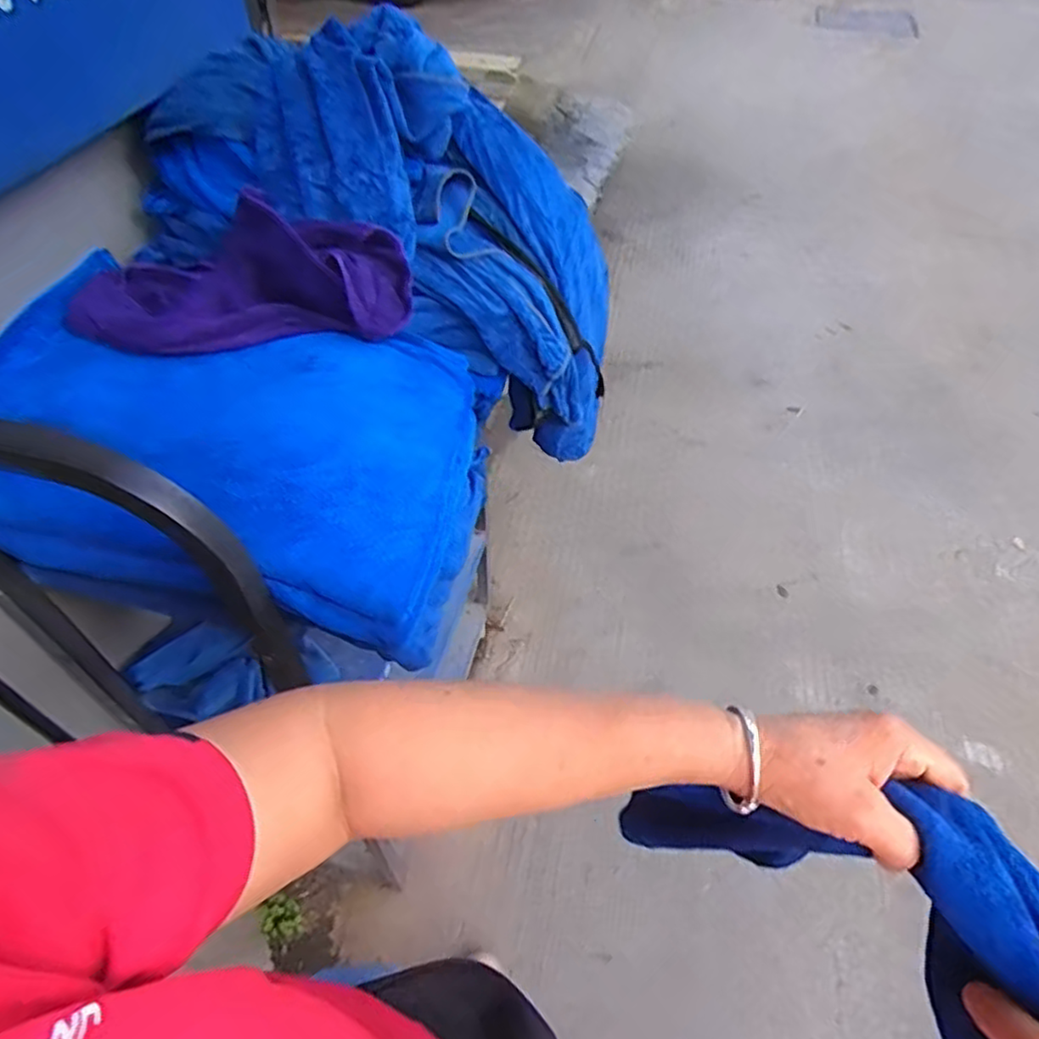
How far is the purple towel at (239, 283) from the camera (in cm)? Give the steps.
Opposite edges: (69, 303), (412, 276)
True size ≈ 32.8 cm
Size in pixels = √((412 − 69)² + (303 − 276)²) = 344 px
Focal length ≈ 670 px
Distance = focal length × true size / size in pixels = 670 × 32.8 / 344 = 63.9 cm
